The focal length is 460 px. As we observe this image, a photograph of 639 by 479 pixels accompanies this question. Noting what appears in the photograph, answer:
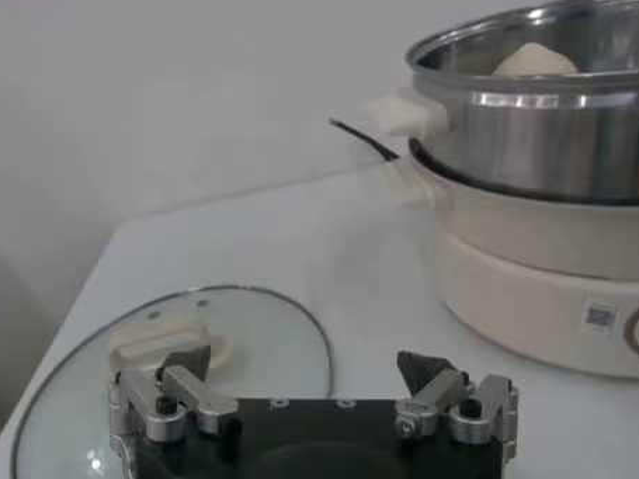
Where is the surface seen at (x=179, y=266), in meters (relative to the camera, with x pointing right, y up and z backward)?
(-0.181, -0.034, -0.581)

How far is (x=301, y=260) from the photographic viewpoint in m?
0.56

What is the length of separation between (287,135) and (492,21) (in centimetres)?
34.1

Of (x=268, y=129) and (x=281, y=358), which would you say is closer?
(x=281, y=358)

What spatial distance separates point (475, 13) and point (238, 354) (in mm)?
560

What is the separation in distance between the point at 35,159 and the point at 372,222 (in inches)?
20.42

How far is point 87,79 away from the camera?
63.2 centimetres

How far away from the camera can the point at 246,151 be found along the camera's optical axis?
717 mm

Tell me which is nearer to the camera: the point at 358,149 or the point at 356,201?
the point at 356,201

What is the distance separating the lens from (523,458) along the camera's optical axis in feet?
1.02

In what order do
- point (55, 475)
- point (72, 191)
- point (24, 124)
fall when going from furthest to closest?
point (72, 191) > point (24, 124) > point (55, 475)

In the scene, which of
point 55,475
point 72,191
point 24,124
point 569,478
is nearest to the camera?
point 569,478

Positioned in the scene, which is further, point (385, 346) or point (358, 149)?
point (358, 149)

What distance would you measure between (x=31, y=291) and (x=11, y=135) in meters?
0.29

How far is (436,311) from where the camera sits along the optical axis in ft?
1.46

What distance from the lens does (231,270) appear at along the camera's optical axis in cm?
55.9

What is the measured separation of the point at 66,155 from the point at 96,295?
26.1 cm

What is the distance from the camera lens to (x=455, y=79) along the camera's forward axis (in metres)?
0.30

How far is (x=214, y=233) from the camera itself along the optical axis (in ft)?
2.11

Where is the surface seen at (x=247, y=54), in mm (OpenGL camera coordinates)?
(-102, 261, -648)

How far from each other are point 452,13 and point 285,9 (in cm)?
23.1

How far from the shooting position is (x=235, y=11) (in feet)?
2.03

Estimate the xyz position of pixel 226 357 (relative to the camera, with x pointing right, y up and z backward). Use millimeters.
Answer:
(-86, -108, -419)
